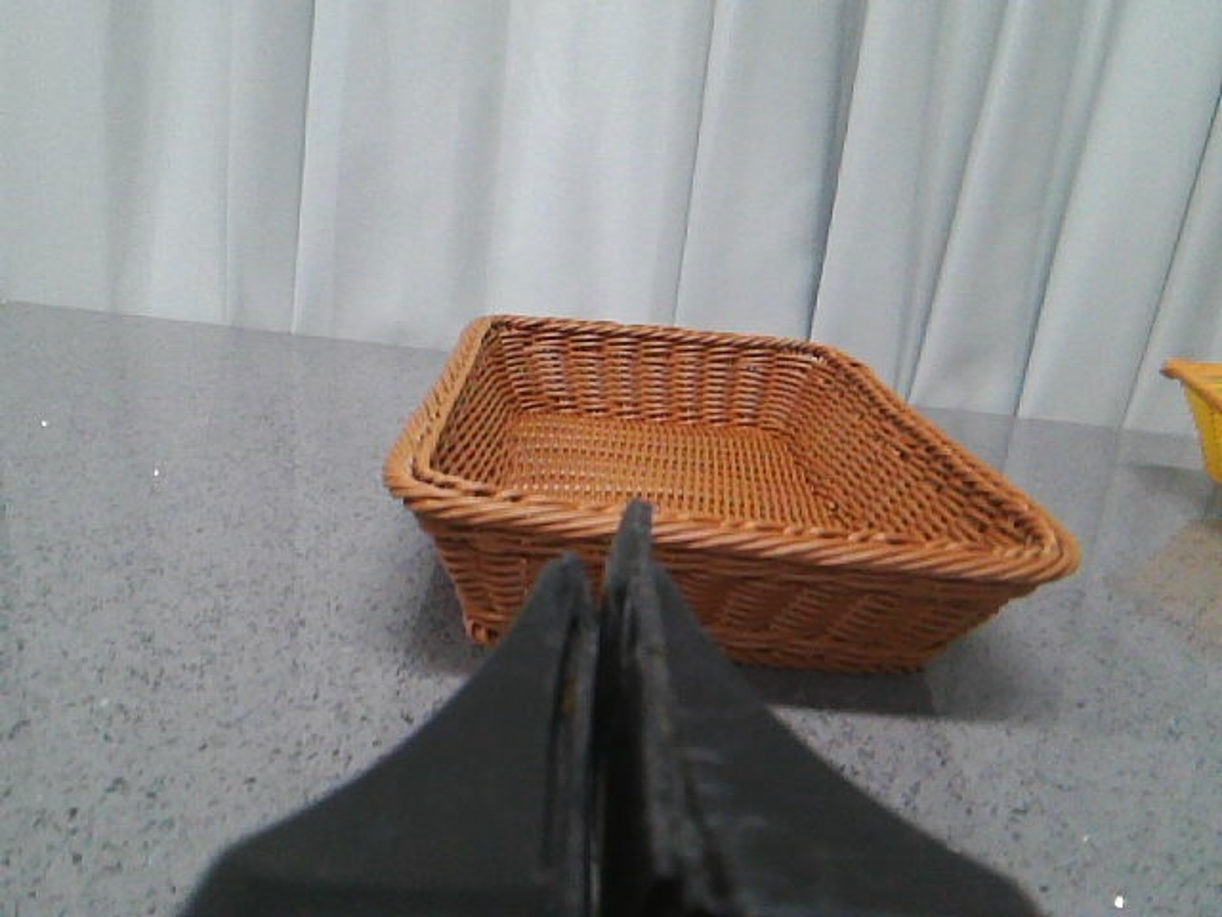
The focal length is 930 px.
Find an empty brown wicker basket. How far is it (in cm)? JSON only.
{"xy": [736, 488], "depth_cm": 50.3}
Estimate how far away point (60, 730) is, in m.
0.270
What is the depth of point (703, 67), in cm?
72.0
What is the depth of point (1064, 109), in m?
0.752
